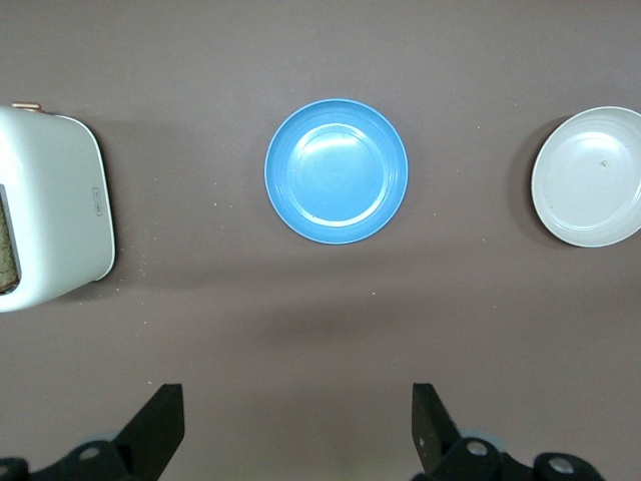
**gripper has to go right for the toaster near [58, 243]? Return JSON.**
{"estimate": false}

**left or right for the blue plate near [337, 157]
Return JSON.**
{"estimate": "right"}

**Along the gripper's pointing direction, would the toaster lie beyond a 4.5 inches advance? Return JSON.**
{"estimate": true}

